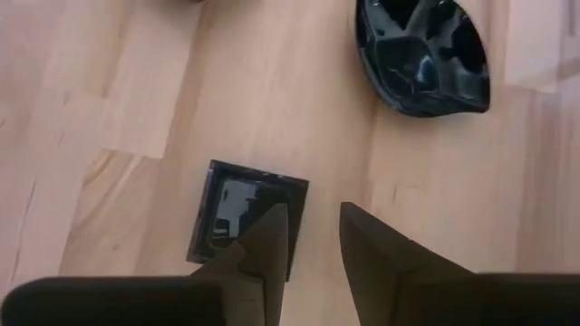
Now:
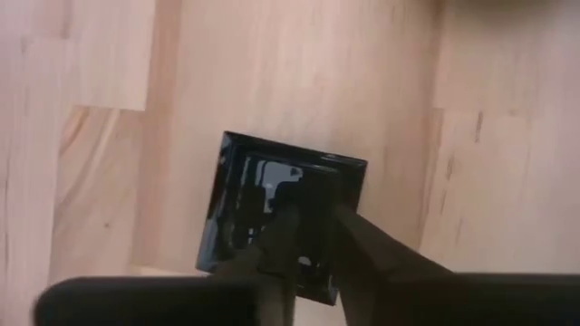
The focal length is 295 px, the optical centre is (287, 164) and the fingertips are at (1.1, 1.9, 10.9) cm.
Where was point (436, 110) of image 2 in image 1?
[369, 181]
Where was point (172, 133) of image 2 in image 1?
[182, 178]
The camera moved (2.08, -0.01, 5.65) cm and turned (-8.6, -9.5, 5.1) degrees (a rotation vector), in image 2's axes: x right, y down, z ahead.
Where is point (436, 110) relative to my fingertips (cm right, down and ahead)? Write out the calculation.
In image 1: (369, 181)
Lens distortion: small, but the shift is too small to rely on once the turn is undone
Depth by eye ≈ 13.3 cm
Right of the camera = (x - centre x) * depth / focal length = (436 - 287) * 13.3 / 295 = 6.7 cm
Down from the camera = (y - centre y) * depth / focal length = (110 - 164) * 13.3 / 295 = -2.4 cm
From the fingertips = (right, down, depth) - fingertips = (6.7, -2.4, 13.3) - (1.1, 1.9, 10.9) = (5.6, -4.3, 2.4) cm
Between the fingers? no
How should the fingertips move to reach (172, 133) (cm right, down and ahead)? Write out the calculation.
In image 1: (182, 178)
Lens distortion: small
Corrected for the turn = (182, 178) rotated by (8.6, 9.5, -5.1) degrees = (234, 141)
Disparity in x = 234 - 172 = 62 px
Pixels from centre = 234 - 287 = -53 px
Depth = (focal length * move right - pixels from centre * move ahead) / disparity = (295 * 2.08 - (-53) * 5.65) / 62 = (613.6 - (-299.45)) / 62 = 913.05 / 62 = 14.7 cm
Right of the camera = (x - centre x) * depth / focal length = (172 - 287) * 14.7 / 295 = -5.7 cm
Down from the camera = (y - centre y) * depth / focal length = (133 - 164) * 14.7 / 295 = -1.5 cm
From the fingertips = (right, down, depth) - fingertips = (-5.7, -1.5, 14.7) - (1.1, 1.9, 10.9) = (-6.8, -3.4, 3.8) cm
Between the fingers? no
